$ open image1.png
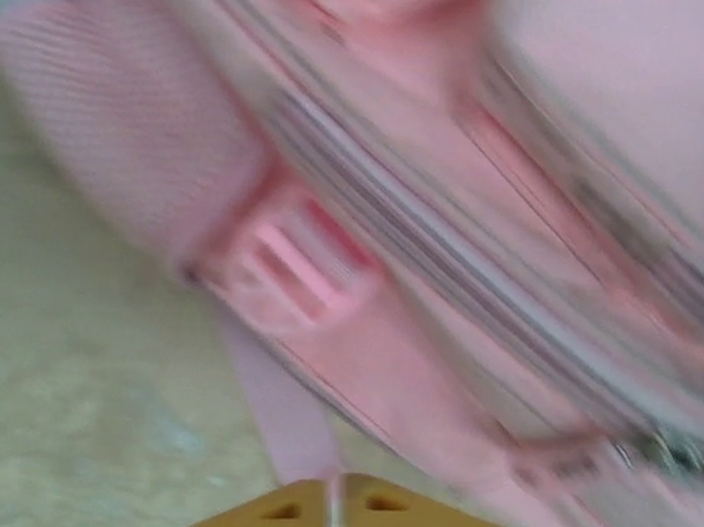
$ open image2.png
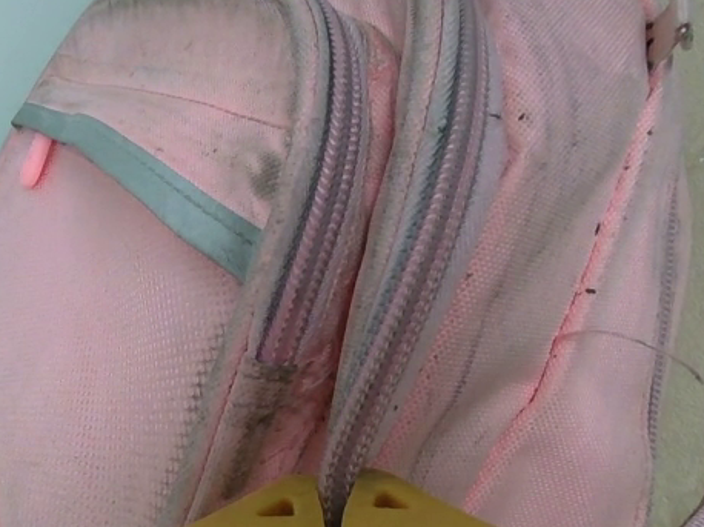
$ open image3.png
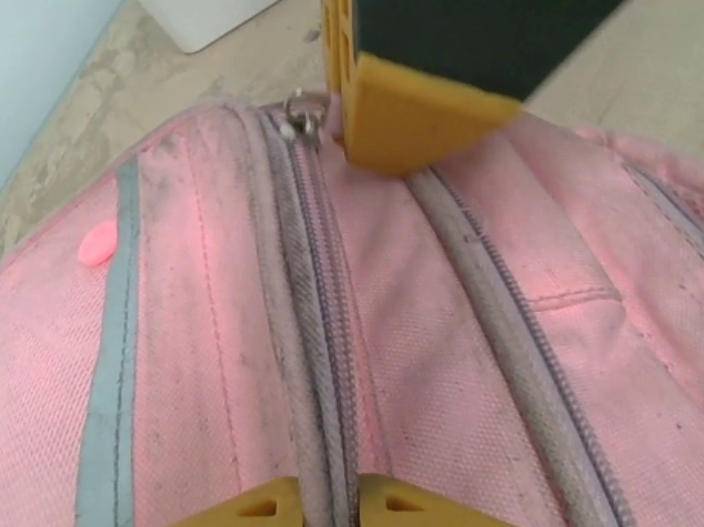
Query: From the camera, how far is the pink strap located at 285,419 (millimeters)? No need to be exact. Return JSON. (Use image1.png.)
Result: {"answer_mm": 217}
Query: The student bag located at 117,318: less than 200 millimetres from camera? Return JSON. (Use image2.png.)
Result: {"answer": true}
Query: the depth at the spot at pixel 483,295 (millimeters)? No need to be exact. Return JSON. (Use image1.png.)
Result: {"answer_mm": 138}
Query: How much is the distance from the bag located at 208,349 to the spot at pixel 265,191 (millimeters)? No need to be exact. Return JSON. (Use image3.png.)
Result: {"answer_mm": 38}
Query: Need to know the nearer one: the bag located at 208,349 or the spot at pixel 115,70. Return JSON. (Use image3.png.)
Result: {"answer": "bag located at 208,349"}
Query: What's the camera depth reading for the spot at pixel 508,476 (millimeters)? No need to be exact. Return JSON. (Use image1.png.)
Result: {"answer_mm": 166}
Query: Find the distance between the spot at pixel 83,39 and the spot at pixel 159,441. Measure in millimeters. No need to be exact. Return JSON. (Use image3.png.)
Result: {"answer_mm": 617}
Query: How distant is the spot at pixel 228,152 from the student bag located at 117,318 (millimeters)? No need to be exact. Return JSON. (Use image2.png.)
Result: {"answer_mm": 47}
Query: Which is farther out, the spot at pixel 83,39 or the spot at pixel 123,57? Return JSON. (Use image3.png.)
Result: {"answer": "spot at pixel 83,39"}
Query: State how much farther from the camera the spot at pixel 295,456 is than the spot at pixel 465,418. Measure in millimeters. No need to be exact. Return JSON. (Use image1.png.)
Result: {"answer_mm": 49}
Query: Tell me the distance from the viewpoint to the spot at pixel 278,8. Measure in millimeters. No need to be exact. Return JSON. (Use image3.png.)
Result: {"answer_mm": 447}
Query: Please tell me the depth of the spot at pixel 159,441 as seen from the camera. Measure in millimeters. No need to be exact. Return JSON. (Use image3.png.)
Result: {"answer_mm": 127}
